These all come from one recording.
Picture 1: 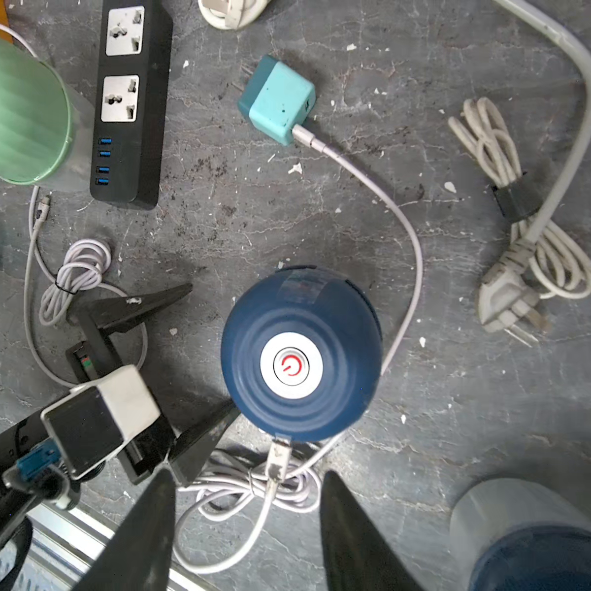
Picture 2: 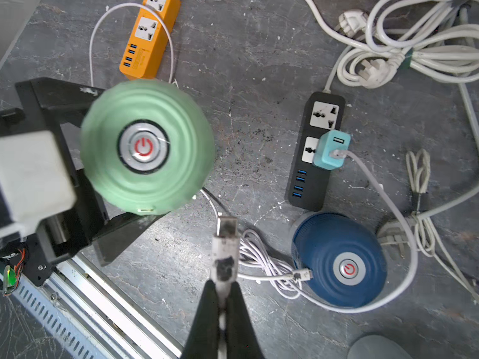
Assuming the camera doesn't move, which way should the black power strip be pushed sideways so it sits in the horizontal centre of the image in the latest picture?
left

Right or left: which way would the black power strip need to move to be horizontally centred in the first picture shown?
right

